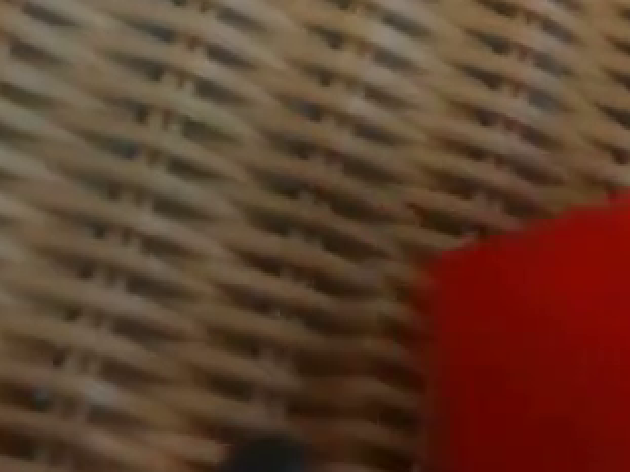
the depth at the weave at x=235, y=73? ~16.1 centimeters
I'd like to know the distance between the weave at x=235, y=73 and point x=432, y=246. ~3.6 centimeters
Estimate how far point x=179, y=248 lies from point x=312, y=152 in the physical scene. ~2.3 centimeters
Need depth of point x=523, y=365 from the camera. ~15.2 centimeters
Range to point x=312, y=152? ~16.5 centimeters
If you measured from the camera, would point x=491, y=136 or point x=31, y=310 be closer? point x=31, y=310
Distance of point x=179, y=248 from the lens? ~15.5 centimeters
